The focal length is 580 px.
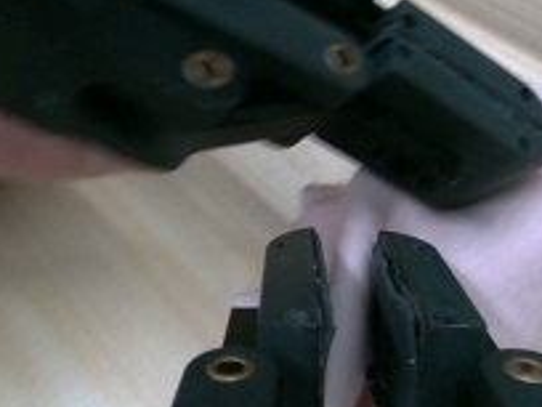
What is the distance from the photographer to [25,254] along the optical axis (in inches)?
6.30

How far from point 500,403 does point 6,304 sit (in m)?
0.134

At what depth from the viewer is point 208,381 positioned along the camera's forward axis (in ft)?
0.207

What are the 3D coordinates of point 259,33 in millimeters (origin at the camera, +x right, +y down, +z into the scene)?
(-1, -22, 77)

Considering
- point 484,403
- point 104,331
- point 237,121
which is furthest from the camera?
point 104,331

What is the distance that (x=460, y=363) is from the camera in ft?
0.219

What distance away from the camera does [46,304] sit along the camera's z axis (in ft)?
0.494

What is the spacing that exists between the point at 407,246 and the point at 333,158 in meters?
0.070

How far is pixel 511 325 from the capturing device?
89 mm

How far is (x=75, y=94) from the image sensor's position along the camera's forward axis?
73 millimetres

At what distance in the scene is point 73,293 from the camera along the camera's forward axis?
15.0 cm

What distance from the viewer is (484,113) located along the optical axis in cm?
9.3

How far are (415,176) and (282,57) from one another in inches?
1.15

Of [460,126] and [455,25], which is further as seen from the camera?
[455,25]

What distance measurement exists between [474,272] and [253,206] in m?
0.073

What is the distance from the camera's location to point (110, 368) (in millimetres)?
138

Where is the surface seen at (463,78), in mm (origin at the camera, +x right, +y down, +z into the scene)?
(32, -20, 95)

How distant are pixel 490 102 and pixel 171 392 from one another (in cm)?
9.2

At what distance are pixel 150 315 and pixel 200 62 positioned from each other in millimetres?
86

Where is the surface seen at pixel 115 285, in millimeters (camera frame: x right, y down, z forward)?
(-40, 21, 149)

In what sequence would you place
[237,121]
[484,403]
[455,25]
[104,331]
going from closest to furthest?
[484,403]
[237,121]
[104,331]
[455,25]

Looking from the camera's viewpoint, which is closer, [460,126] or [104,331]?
[460,126]

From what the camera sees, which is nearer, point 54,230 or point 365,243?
point 365,243
